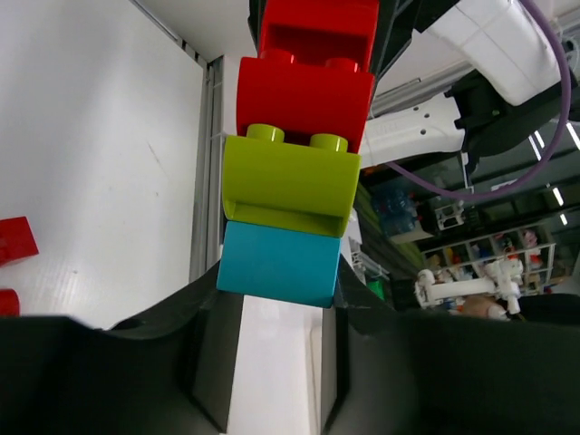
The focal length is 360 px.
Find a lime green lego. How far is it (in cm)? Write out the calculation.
Position in the image: (296, 188)
Edges: (224, 169), (355, 189)
Apparent size = √((355 - 224)² + (189 - 169)²) = 133 px
Actual size ≈ 3.3 cm
Depth = focal length · actual size / apparent size = 360 · 3.3 / 133 = 8.9 cm
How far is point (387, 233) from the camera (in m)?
4.25
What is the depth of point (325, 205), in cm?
8.9
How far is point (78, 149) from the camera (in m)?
0.36
